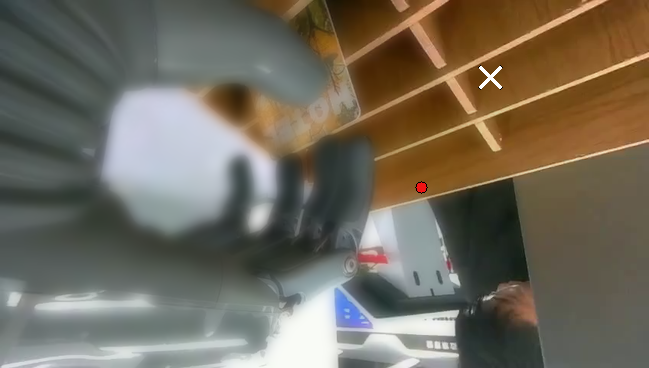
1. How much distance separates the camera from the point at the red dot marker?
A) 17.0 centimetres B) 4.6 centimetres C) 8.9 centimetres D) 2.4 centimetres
A) 17.0 centimetres
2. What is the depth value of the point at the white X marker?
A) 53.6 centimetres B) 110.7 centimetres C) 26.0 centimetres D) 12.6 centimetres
D) 12.6 centimetres
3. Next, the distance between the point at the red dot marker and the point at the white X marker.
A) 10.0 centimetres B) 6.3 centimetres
B) 6.3 centimetres
